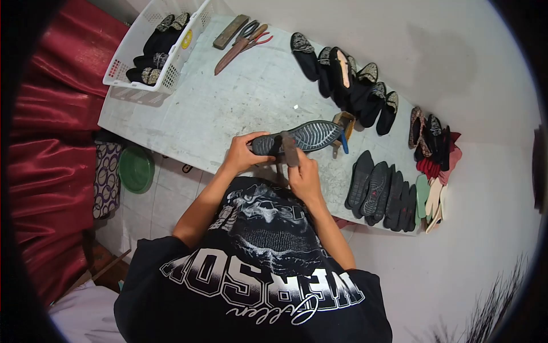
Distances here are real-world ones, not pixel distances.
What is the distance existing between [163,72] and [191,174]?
1.052 meters

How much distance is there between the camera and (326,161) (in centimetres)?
68.1

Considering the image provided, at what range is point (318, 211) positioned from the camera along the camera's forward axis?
386 millimetres

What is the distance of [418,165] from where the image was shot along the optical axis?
743 mm

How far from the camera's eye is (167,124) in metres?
0.582

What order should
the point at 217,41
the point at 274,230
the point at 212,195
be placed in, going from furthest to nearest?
1. the point at 217,41
2. the point at 212,195
3. the point at 274,230

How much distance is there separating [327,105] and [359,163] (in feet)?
0.904

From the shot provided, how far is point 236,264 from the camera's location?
7.81 inches

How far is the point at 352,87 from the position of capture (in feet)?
1.886

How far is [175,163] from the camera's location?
4.349ft

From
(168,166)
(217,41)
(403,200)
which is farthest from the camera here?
(168,166)

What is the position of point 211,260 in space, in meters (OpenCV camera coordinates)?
(-0.087, 0.119, 0.195)

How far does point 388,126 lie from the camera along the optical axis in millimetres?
684

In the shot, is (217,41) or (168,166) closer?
(217,41)

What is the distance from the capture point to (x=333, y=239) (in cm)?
38.3

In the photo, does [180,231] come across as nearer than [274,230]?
No

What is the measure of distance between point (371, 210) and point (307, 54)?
71.1 centimetres

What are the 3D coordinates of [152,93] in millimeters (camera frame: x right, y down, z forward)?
(-543, -326, 561)

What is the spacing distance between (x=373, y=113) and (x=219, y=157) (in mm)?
646

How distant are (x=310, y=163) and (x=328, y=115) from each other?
0.378 meters

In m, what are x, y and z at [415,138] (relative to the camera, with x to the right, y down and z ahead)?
(0.686, -0.156, 0.673)

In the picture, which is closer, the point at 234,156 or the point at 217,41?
the point at 234,156

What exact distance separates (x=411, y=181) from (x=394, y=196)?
16.8cm
